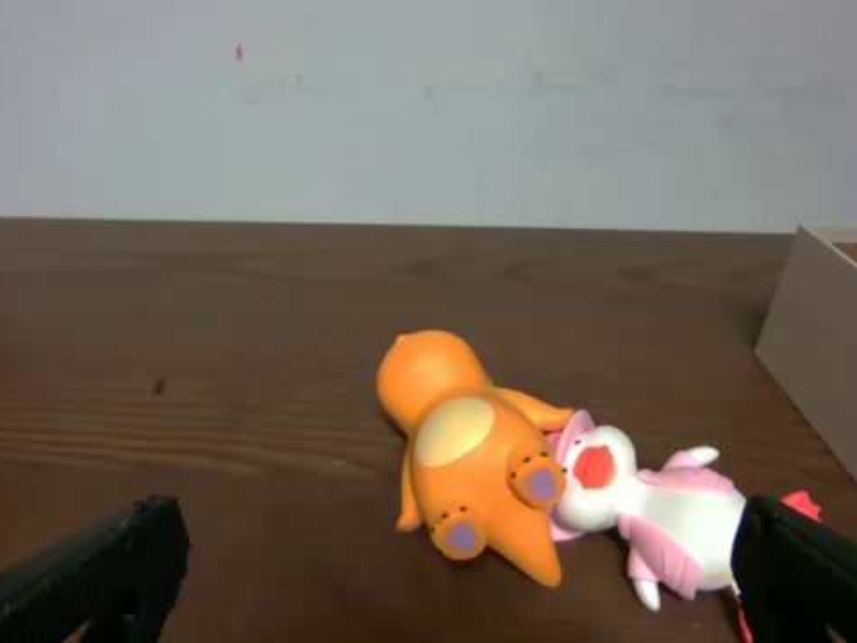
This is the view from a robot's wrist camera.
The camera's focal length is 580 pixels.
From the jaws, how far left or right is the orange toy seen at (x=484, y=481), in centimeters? Right: 1.4 centimeters
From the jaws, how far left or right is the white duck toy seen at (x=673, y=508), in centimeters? Right: 9.9 centimeters
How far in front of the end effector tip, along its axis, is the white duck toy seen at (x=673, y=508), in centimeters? About 12.3 centimeters
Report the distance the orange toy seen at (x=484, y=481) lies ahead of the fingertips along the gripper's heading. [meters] About 0.119 meters
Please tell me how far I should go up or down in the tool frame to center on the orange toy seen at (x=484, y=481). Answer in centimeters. Down: 9.6 centimeters
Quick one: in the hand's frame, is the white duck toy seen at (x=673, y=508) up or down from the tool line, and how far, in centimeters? Down: 11.5 centimeters
